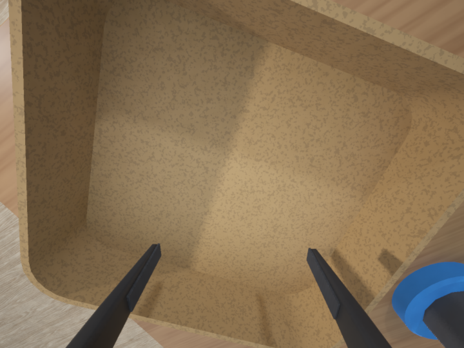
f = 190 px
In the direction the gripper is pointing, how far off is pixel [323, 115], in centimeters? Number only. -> 6.3
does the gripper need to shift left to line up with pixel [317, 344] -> no
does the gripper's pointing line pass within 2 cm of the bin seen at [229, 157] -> no
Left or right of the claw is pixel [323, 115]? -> right
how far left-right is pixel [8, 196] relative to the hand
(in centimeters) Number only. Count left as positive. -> +21.0
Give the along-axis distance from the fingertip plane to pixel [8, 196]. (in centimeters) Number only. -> 6.4
